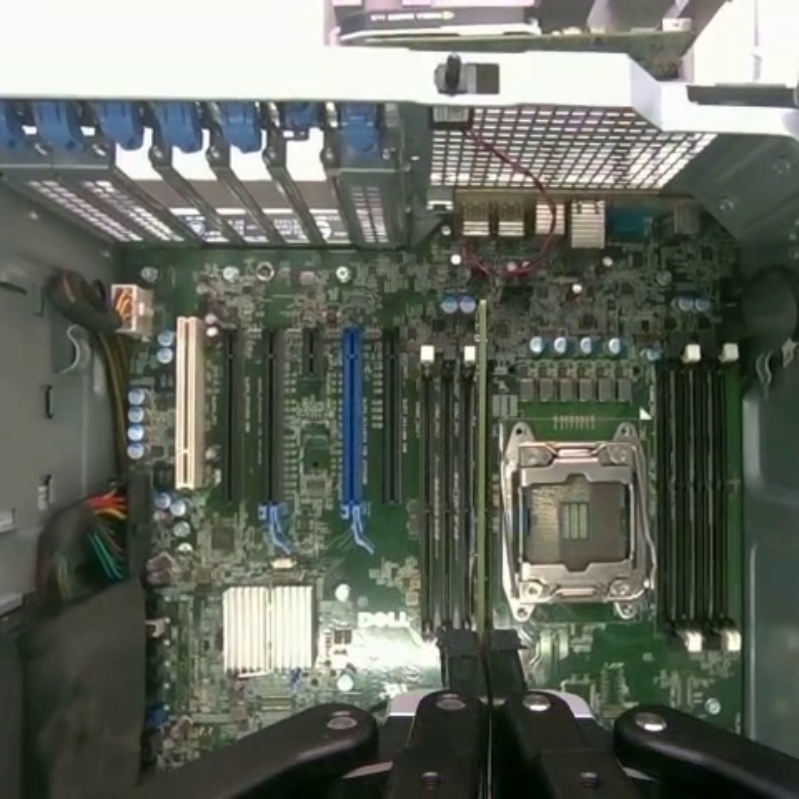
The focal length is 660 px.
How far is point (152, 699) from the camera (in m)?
0.331
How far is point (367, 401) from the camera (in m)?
0.340
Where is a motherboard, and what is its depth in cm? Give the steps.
Pixel: (395, 448)
Edges: (154, 506), (740, 466)
Size in the image = √((740 − 154)² + (506 − 466)²) = 587 px
Actual size ≈ 30.5 cm
Distance from the camera = focal length × actual size / size in the image = 660 × 30.5 / 587 = 34.3 cm
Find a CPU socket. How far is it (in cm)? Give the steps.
Pixel: (576, 540)
Edges: (577, 443), (577, 601)
Size in the image = 601 − 443 = 158 px
Actual size ≈ 8.2 cm
Distance from the camera = focal length × actual size / size in the image = 660 × 8.2 / 158 = 34.3 cm
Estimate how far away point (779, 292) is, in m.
0.311
